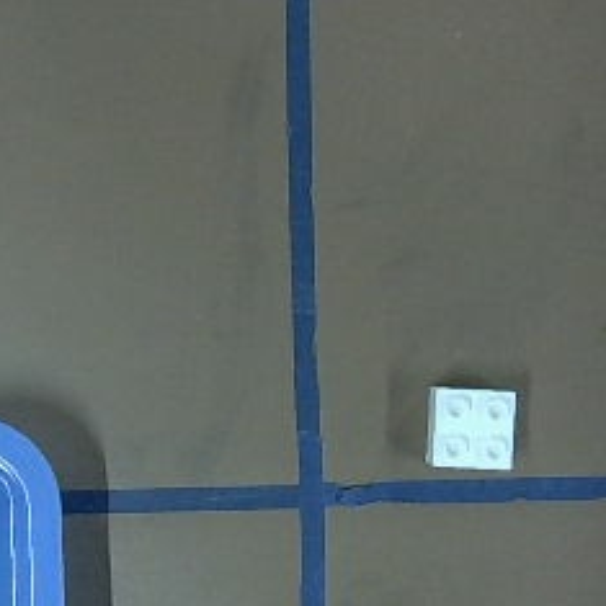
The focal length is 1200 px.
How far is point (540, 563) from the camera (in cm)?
49.8
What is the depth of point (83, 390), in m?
0.498
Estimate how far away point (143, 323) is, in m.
0.497
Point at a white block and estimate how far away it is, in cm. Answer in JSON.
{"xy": [475, 421], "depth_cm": 47.8}
